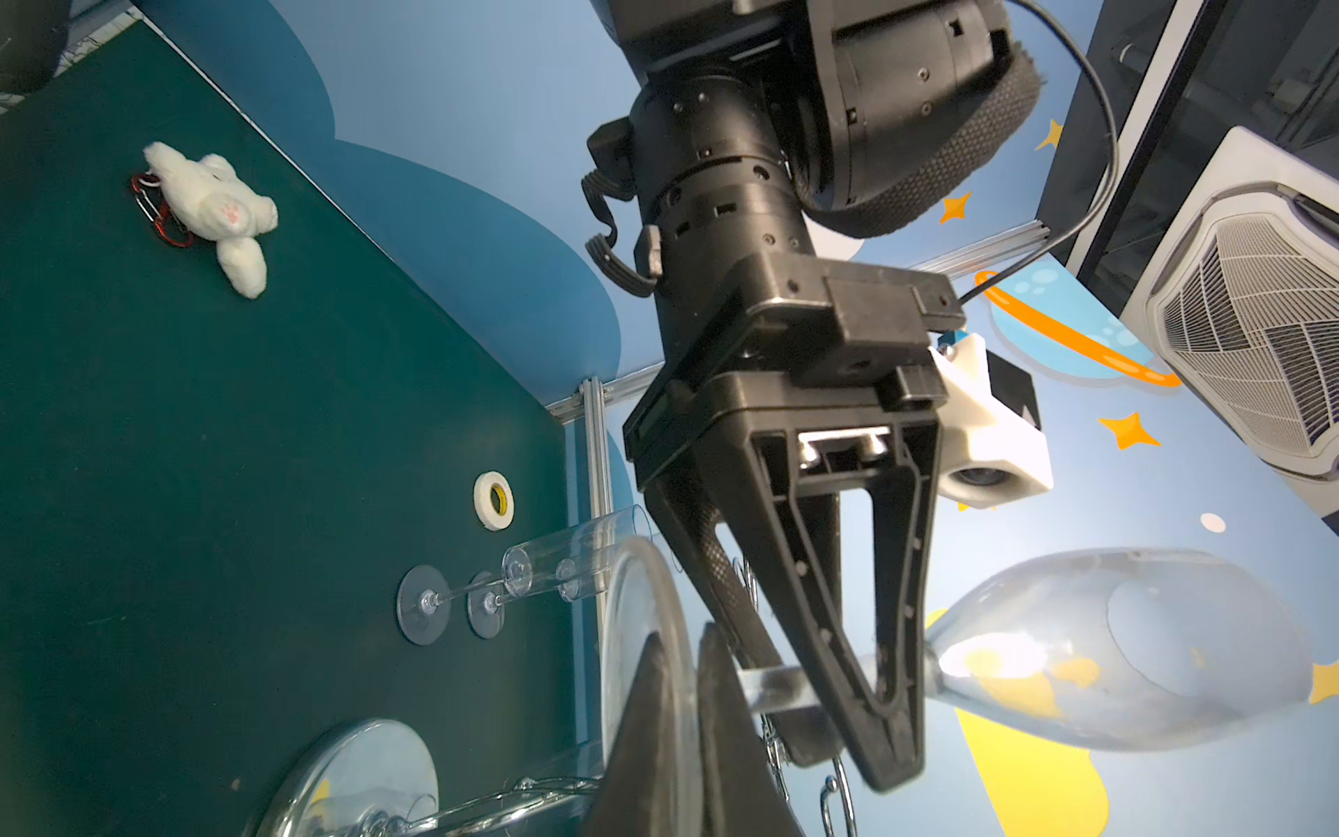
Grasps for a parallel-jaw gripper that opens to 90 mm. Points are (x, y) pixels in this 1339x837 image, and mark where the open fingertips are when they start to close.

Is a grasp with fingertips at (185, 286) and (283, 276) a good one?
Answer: No

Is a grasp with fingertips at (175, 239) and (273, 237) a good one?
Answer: Yes

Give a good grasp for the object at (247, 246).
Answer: [[135, 185], [266, 254]]

